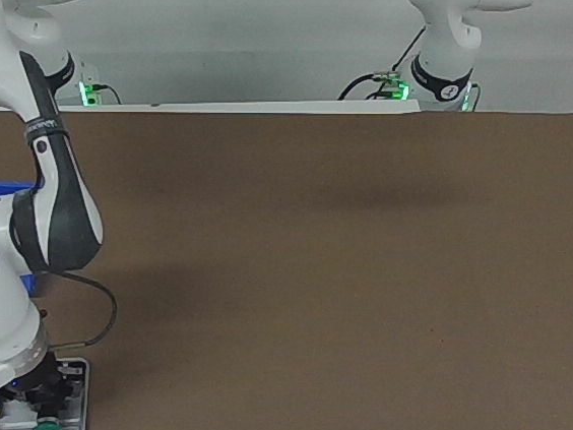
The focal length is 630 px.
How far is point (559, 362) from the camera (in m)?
0.941
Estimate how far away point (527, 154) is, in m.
1.186
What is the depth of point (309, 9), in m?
1.777
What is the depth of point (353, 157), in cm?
117.9
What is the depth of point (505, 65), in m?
1.977
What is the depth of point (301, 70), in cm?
195.6
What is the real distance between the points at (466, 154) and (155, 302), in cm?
64.7
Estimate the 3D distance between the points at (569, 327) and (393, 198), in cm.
35.1
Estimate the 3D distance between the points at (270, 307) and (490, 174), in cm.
49.8
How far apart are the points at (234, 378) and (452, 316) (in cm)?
35.9
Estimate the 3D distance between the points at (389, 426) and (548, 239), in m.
0.454
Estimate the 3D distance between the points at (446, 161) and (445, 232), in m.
0.165
